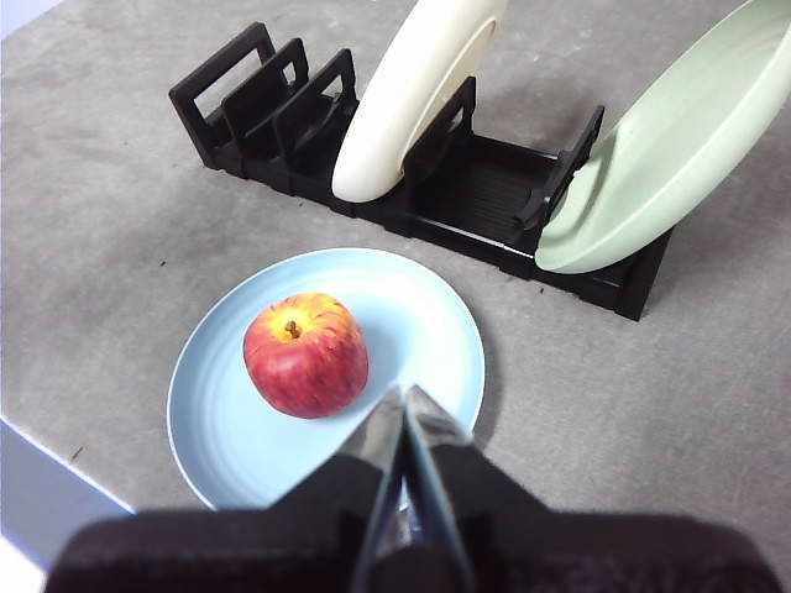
The apple seen at (305, 355) width (millimetres)? Digits only.
Answer:
66
